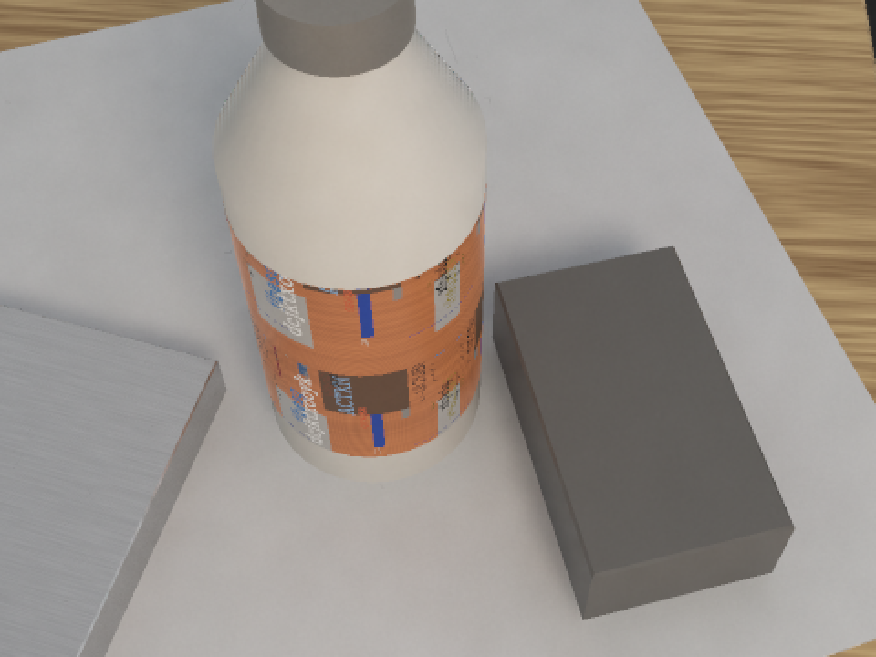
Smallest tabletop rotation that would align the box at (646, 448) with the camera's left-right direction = 76°
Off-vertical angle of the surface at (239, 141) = 28°
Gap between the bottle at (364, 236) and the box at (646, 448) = 0.3 inches
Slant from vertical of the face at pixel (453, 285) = 0°
